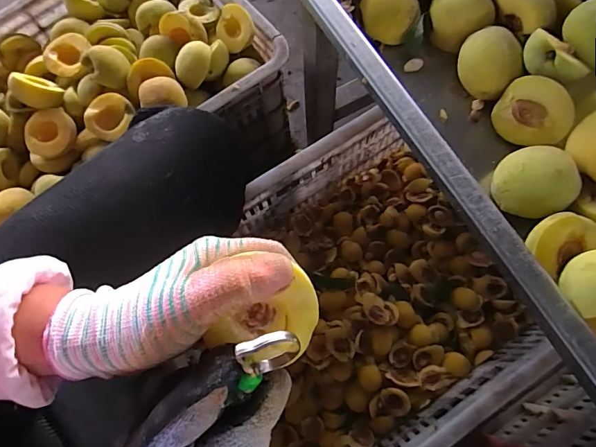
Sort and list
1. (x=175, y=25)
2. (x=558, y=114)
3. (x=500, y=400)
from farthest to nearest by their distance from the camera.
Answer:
(x=175, y=25) → (x=500, y=400) → (x=558, y=114)

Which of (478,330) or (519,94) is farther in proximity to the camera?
(478,330)

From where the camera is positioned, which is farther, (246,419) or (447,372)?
(447,372)

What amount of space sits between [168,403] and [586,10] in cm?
43.4

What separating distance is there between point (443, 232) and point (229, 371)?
44.5 centimetres

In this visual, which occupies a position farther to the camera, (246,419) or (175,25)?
(175,25)

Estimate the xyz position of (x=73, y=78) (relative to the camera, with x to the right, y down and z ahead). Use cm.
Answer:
(-32.0, -20.6, 58.1)

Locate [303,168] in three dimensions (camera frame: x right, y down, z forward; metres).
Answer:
(0.007, -0.070, 0.525)

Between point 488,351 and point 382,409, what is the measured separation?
16.0 cm

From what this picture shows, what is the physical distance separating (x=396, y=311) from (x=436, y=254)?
4.43 inches

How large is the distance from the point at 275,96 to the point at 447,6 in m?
0.325

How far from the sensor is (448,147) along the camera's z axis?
32.4 cm

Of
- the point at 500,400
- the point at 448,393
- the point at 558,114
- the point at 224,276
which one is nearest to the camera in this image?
the point at 224,276

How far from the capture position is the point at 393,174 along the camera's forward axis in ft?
2.091

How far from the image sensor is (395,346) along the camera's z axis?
0.531m

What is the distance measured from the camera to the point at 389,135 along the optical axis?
60.2 cm

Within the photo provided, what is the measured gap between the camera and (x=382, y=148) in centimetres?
62.4

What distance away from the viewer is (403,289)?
1.853ft

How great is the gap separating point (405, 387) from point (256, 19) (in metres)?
0.541

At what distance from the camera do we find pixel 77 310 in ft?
0.748

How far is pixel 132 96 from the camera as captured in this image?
1.835 ft

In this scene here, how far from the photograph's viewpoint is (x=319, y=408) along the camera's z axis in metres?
0.529

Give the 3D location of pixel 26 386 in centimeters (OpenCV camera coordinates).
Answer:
(-15.0, 9.0, 22.8)
